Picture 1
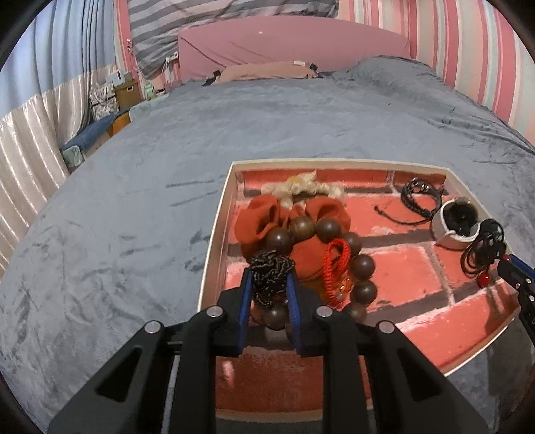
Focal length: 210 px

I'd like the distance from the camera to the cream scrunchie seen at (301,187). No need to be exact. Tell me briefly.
The camera is 20 cm from the cream scrunchie seen at (301,187).
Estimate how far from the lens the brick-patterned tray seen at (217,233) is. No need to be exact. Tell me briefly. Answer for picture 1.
Roughly 16 cm.
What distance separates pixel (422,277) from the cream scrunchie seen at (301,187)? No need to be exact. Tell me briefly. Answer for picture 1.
15 cm
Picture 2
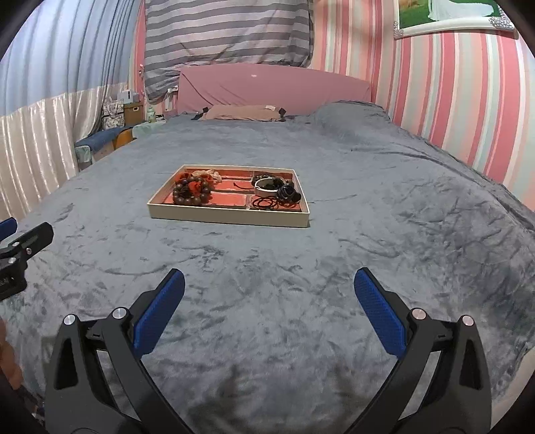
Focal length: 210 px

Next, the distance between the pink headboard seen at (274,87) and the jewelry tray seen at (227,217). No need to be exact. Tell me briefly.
182 cm
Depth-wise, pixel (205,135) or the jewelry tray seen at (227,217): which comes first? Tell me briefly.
The jewelry tray seen at (227,217) is nearer the lens.
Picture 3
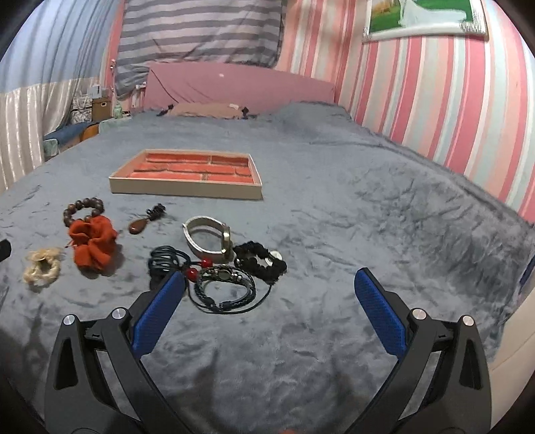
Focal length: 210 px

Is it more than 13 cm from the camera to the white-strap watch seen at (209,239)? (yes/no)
Yes.
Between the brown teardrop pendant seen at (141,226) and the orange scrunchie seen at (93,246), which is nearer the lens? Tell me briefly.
The closer one is the orange scrunchie.
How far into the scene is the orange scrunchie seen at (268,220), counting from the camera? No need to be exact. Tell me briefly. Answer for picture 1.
Somewhere near 15 cm.
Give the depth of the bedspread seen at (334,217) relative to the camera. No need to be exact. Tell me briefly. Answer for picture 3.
Approximately 41 cm.
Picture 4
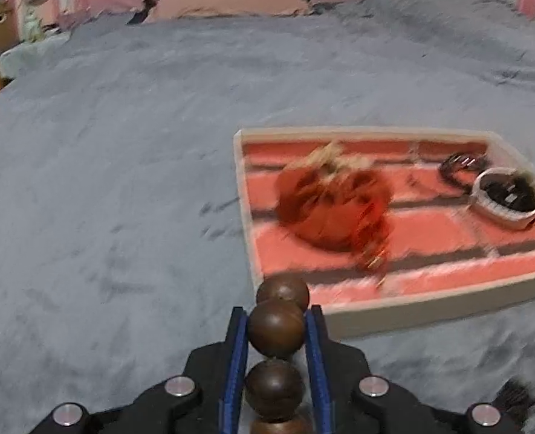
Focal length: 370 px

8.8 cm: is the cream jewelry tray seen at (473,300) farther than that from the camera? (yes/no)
Yes.
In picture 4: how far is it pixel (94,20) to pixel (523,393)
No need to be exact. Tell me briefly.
Looks like 181 cm.
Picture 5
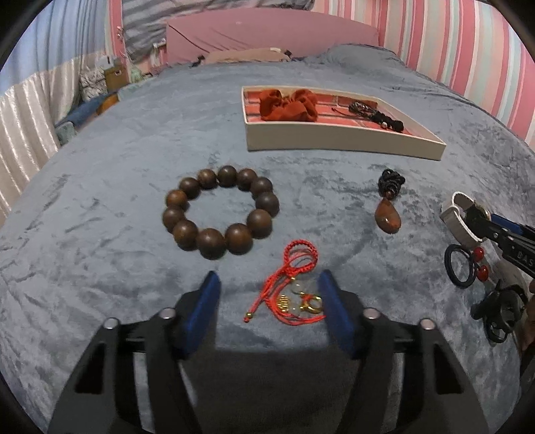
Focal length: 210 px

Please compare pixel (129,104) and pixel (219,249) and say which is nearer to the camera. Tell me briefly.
Pixel (219,249) is nearer the lens.
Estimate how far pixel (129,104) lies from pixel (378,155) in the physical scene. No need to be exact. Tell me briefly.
Estimated: 73 cm.
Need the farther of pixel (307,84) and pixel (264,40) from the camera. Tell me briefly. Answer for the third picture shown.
Pixel (307,84) is deeper.
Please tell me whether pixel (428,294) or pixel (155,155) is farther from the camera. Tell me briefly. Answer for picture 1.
Pixel (155,155) is more distant.
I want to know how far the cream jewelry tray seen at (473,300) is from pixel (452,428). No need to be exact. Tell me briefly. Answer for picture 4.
They're about 18 cm apart.
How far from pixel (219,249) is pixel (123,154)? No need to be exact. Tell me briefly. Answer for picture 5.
Approximately 24 cm.
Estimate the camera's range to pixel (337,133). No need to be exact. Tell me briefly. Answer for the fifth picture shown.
Maybe 22 cm.
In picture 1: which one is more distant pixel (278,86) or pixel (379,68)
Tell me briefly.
Pixel (379,68).
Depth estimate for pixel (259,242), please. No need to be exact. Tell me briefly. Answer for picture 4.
Around 29 cm.
